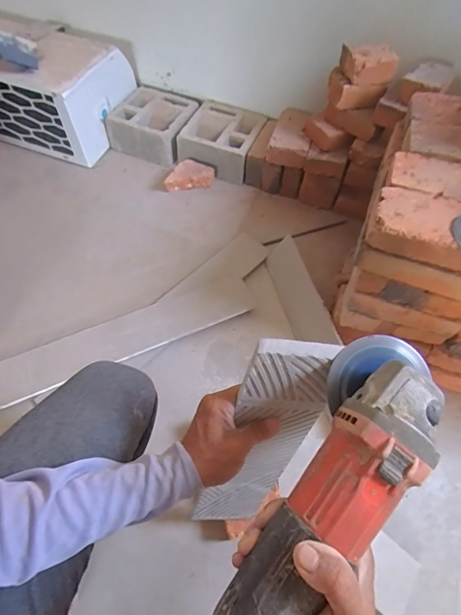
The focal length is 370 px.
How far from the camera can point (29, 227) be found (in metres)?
0.92

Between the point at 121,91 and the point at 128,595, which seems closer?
the point at 128,595

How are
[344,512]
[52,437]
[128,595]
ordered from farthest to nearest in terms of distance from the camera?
[128,595] → [52,437] → [344,512]

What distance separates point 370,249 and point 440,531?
0.48m

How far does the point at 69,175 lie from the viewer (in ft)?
3.33

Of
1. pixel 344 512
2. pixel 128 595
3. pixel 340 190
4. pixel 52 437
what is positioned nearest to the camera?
pixel 344 512

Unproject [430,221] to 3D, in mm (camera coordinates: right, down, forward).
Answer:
(286, -124, 537)

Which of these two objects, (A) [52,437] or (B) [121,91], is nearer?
(A) [52,437]

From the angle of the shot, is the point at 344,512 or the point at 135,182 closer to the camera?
the point at 344,512

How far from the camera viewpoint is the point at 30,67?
0.90 metres

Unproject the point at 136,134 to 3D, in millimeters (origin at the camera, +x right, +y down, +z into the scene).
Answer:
(-266, -490, 1064)

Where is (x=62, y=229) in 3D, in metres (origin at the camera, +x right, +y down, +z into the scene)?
(-0.417, -0.192, 0.930)

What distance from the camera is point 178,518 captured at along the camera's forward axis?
2.029 feet

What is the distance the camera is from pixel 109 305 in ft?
2.73

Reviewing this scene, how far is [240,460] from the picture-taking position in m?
0.37

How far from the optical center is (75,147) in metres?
1.03

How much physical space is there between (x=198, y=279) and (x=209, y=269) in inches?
1.77

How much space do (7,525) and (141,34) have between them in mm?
1123

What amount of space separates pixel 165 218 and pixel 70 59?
0.45 metres

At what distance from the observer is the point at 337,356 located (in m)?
0.34

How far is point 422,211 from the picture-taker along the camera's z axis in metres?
0.55

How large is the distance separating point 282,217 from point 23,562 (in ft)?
2.90

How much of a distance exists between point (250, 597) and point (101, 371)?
0.957ft
